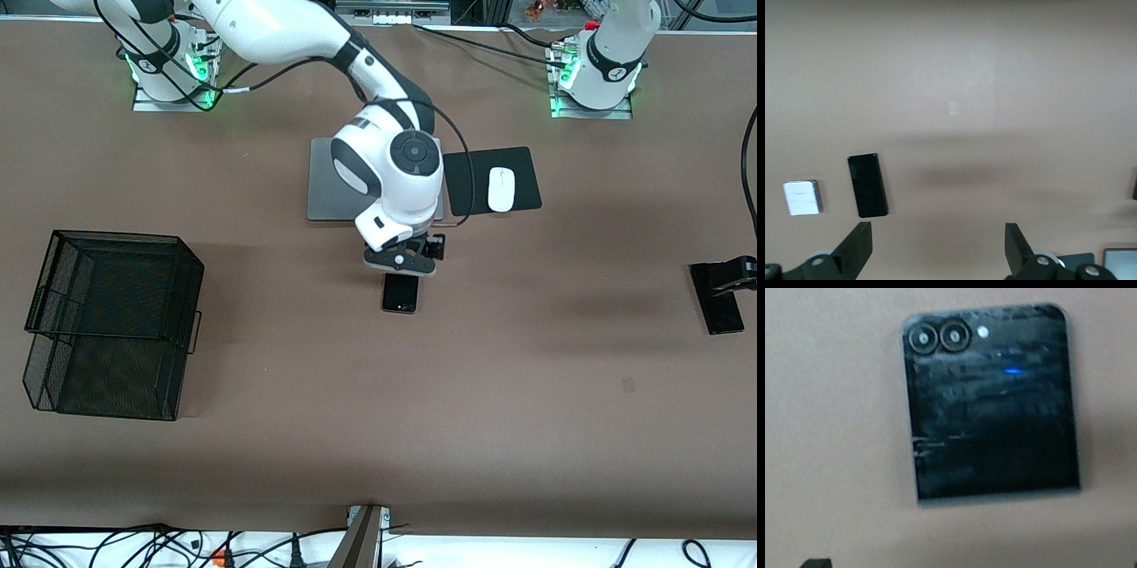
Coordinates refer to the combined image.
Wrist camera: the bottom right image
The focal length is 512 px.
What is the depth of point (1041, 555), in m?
0.24
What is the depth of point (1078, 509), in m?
0.23
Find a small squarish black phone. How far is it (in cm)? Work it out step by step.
Location: (993, 402)
Edges: (983, 309), (999, 499)
Size in pixels = sqrt((999 - 983)^2 + (499 - 309)^2) = 191 px
Physical size: about 8.3 cm
Depth = focal length * physical size / size in pixels = 512 * 8.3 / 191 = 22.2 cm
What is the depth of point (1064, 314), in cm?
22.8
